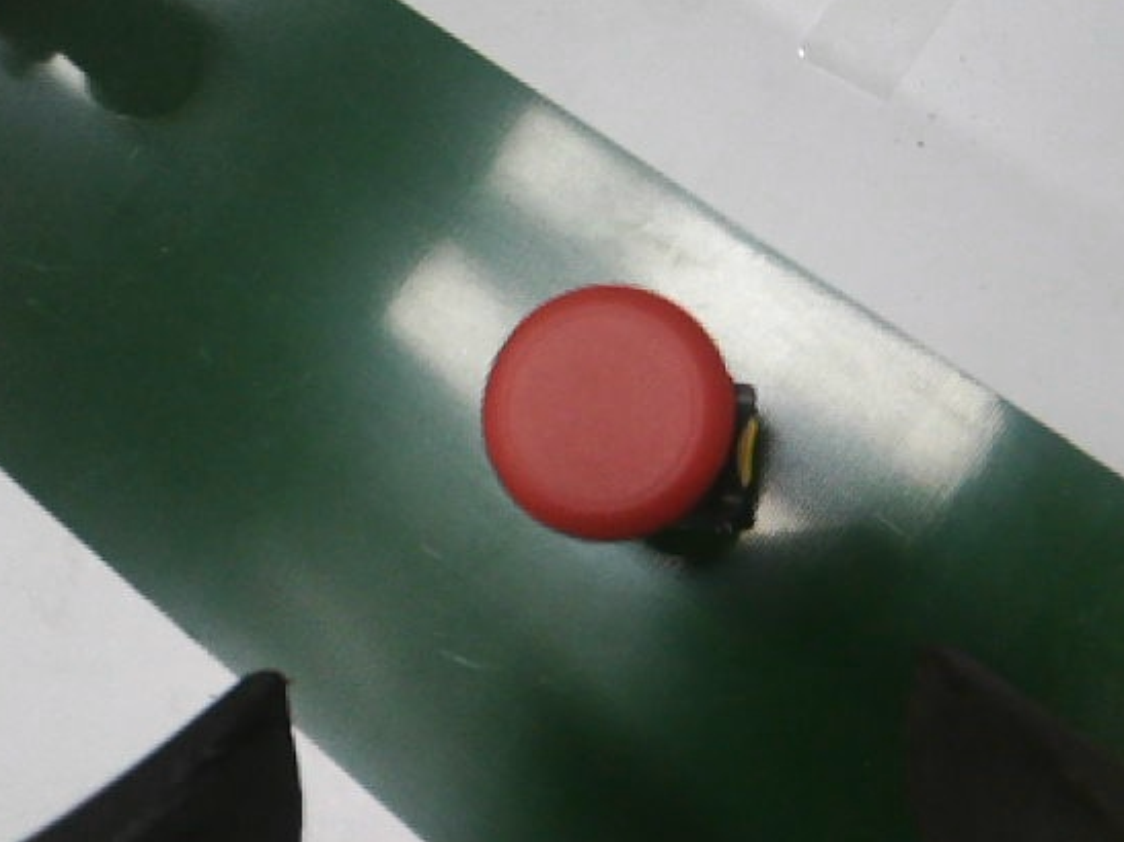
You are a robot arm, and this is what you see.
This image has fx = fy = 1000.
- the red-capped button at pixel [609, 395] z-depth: 12.2 centimetres
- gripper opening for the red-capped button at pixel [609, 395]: 3.2 centimetres
